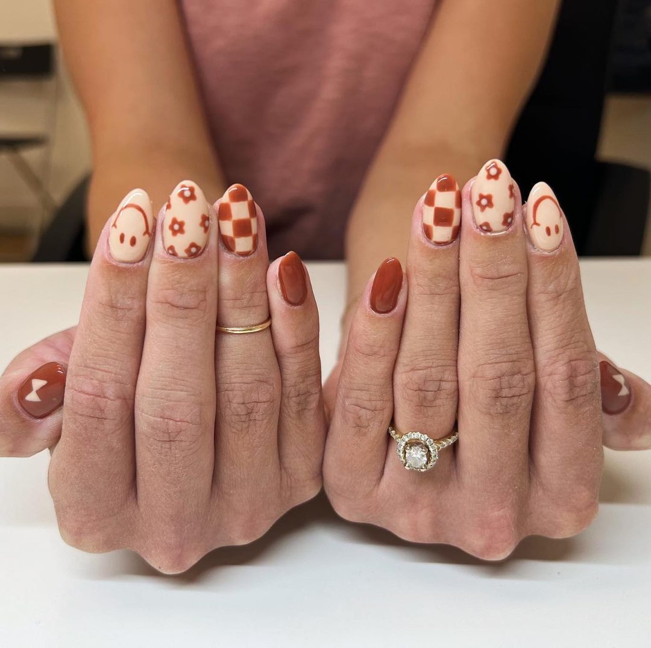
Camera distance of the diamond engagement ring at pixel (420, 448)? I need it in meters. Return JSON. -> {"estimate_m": 0.270}
